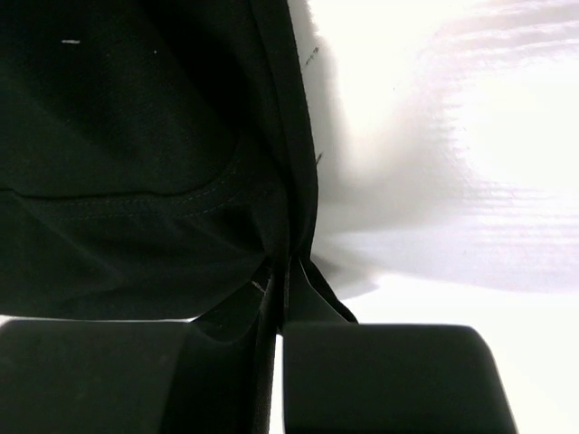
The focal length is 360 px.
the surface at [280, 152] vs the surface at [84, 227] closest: the surface at [280, 152]
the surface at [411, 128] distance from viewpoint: 0.11 m
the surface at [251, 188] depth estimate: 0.13 m
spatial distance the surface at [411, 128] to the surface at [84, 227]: 0.15 m
